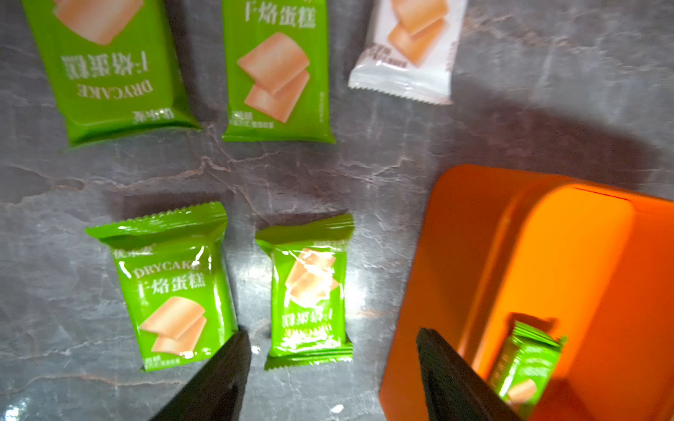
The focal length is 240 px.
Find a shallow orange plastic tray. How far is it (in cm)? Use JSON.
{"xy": [551, 252], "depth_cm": 17.8}
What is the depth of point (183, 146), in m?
0.116
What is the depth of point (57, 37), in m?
0.087
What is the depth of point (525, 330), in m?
0.180
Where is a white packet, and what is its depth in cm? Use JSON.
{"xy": [403, 66], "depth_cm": 11.3}
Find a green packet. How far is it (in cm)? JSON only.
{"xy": [165, 247], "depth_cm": 11.1}
